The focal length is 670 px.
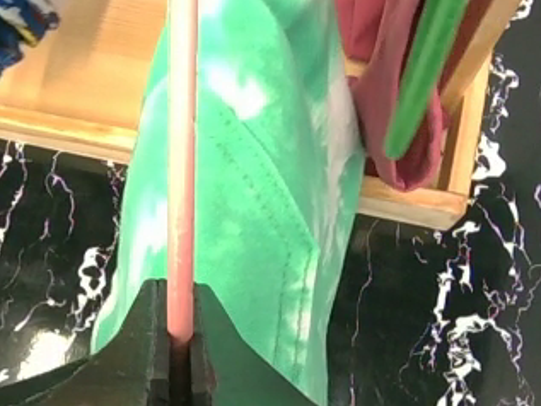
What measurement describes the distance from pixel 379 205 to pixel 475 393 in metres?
0.161

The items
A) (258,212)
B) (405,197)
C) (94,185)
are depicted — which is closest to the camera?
(258,212)

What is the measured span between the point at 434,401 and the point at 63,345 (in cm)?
29.9

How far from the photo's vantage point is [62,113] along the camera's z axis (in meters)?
0.591

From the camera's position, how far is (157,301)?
4.97 inches

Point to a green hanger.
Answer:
(429,34)

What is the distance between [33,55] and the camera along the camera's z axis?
608 millimetres

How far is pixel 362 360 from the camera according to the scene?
539mm

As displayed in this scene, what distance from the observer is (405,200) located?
52.5 centimetres

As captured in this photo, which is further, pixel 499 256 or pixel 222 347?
pixel 499 256

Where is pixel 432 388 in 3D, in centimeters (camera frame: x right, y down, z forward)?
(12.4, 14.4, 53.3)

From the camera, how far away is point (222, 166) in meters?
0.196

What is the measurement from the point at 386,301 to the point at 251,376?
473 millimetres

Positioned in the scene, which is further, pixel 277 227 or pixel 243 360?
pixel 277 227

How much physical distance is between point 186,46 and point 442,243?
484 millimetres

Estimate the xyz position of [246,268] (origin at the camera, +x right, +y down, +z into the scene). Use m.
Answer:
(-0.007, 0.019, 0.193)

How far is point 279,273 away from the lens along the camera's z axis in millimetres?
198

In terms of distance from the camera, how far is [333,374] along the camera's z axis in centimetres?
53.5

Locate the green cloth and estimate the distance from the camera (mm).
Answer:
(267, 103), 209 mm
